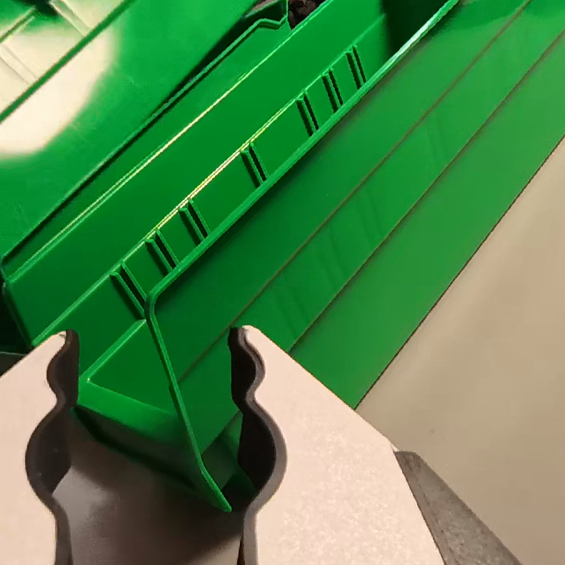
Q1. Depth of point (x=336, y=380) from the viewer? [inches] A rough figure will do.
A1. Roughly 9 in from the viewpoint.

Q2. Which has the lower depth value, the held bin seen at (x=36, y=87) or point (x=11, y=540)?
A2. That would be point (x=11, y=540).

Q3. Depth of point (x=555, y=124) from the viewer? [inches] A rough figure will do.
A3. About 13 in.

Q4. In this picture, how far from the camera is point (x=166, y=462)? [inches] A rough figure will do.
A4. Somewhere near 7 in.

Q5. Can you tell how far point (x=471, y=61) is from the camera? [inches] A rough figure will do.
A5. I'd estimate 10 in.

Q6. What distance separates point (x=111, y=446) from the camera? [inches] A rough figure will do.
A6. Estimated at 8 in.

